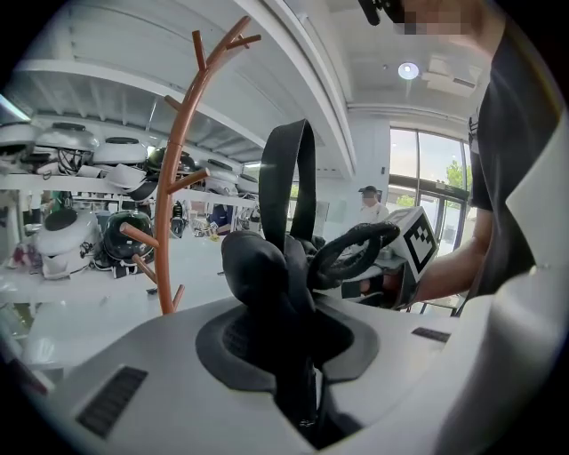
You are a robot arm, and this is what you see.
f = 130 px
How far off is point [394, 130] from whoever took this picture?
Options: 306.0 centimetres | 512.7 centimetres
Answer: 306.0 centimetres
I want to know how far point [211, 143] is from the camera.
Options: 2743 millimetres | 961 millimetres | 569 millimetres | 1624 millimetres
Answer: 961 millimetres
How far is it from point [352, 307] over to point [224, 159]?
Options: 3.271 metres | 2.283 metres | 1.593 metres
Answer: 1.593 metres
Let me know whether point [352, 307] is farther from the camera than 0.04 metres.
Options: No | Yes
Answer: Yes
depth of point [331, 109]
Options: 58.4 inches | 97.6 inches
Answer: 58.4 inches
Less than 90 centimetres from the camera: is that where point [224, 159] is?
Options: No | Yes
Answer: No
